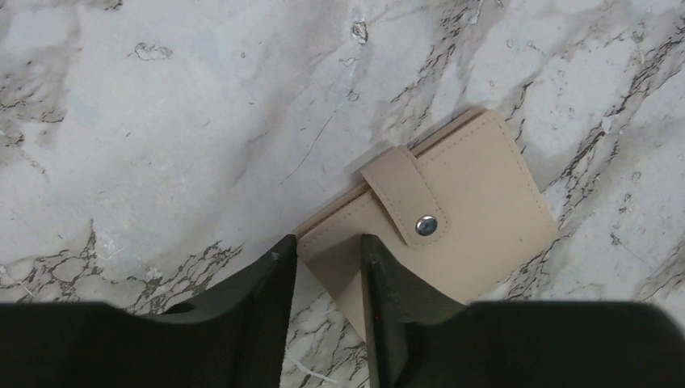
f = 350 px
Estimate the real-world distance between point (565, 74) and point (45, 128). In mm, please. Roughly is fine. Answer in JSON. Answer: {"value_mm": 219}
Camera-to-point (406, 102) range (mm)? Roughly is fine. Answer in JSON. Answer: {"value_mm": 151}
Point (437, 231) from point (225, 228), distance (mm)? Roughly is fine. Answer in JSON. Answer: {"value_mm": 91}
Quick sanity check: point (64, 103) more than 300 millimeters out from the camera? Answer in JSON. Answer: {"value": false}
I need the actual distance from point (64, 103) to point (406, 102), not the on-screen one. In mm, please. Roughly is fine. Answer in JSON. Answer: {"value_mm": 132}
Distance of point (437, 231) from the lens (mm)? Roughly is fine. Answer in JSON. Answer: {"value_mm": 151}
